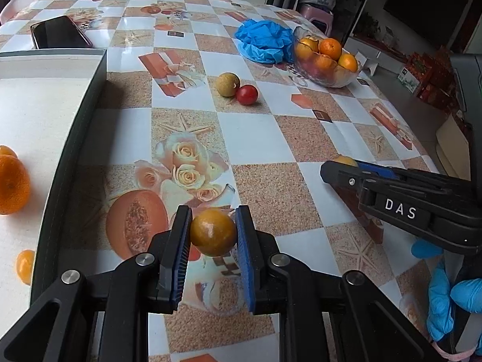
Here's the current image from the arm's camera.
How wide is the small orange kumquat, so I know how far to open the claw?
2.1 cm
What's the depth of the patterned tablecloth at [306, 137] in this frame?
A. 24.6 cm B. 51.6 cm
A. 24.6 cm
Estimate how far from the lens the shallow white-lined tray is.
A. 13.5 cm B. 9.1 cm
A. 13.5 cm
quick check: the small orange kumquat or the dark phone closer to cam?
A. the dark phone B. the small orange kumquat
B. the small orange kumquat
